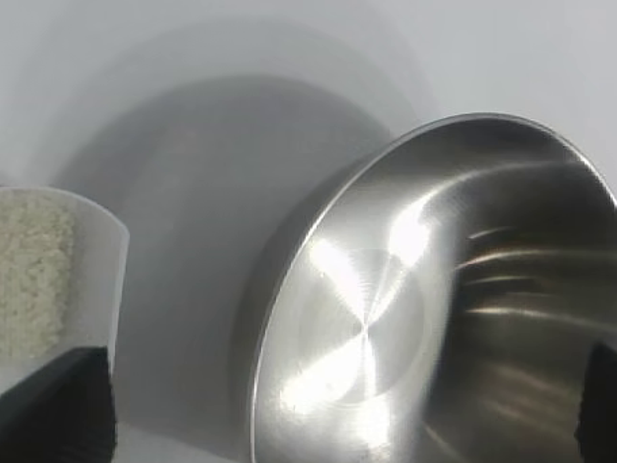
Operator: What's the depth of the spot at <140, 221> in this frame in inches? Round it.
Robot: Approx. 12 inches.
Operator: What's the depth of the spot at <600, 368> in this frame in inches? Round it.
Robot: Approx. 4 inches.
Operator: What's the depth of the spot at <568, 57> in this frame in inches? Round it.
Robot: Approx. 16 inches.
